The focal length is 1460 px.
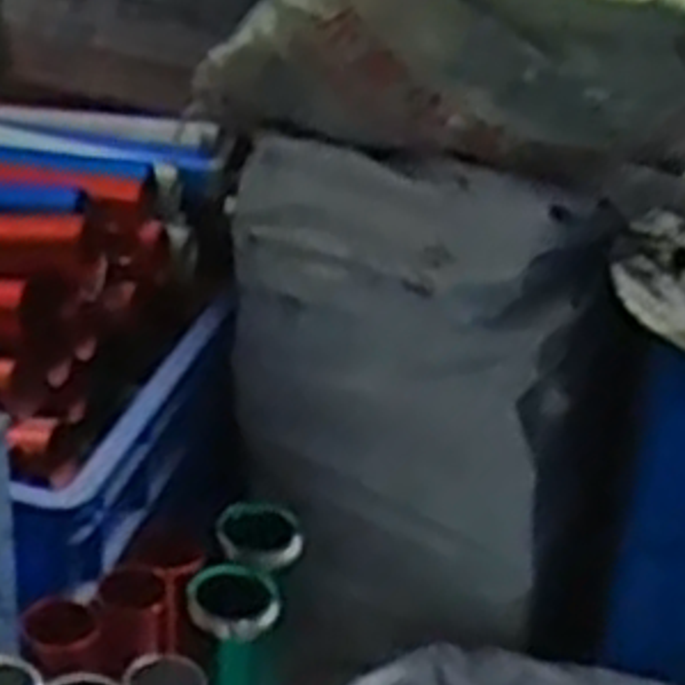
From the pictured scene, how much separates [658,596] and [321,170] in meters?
0.449

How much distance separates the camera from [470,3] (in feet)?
3.620

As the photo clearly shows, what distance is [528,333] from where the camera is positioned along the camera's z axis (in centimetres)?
120.6

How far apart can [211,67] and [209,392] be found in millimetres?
278

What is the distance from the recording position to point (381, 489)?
4.220 feet

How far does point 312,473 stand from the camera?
1.308m

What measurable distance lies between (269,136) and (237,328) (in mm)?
169

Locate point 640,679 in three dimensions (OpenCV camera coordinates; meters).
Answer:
(0.244, 0.276, 1.189)

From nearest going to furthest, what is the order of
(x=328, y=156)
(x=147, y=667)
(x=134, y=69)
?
(x=147, y=667), (x=328, y=156), (x=134, y=69)

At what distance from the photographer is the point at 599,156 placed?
1.150 m

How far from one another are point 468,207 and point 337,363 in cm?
17.9

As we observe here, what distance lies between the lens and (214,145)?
4.515 feet

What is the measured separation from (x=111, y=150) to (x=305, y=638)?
47.9 cm

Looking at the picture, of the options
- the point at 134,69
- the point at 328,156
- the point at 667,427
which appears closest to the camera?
the point at 667,427

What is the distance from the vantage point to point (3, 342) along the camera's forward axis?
3.518ft

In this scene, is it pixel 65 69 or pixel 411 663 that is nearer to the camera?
pixel 411 663

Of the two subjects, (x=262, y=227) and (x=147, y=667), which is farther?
(x=262, y=227)

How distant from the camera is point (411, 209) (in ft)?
3.957

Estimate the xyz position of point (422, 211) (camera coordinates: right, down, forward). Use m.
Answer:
(0.065, -0.106, 1.203)

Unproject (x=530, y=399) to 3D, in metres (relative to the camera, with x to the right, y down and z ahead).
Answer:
(0.163, 0.050, 1.275)

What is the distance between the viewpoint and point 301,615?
4.391 feet

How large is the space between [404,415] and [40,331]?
0.329 m

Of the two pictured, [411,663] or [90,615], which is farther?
[411,663]
